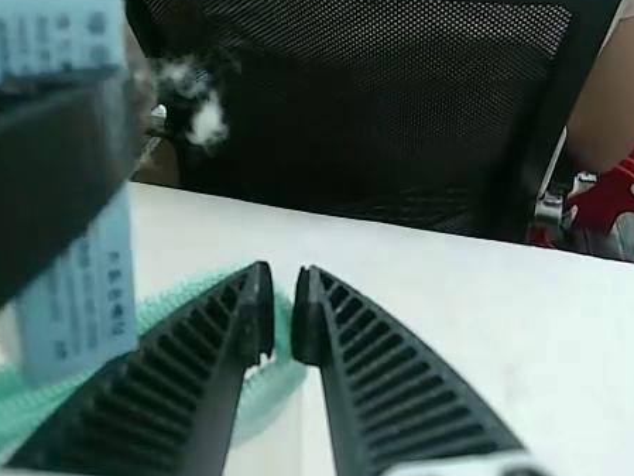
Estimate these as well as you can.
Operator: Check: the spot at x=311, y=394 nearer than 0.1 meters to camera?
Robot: No.
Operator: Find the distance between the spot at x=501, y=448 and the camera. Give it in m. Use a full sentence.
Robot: The spot at x=501, y=448 appears at a camera distance of 0.087 meters.
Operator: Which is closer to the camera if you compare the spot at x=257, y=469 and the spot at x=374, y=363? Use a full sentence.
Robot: Depth-wise, of the spot at x=257, y=469 and the spot at x=374, y=363, the nearer is the spot at x=374, y=363.
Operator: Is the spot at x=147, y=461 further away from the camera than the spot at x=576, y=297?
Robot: No.
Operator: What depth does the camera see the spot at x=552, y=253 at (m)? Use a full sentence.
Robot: The spot at x=552, y=253 sits 0.388 meters from the camera.
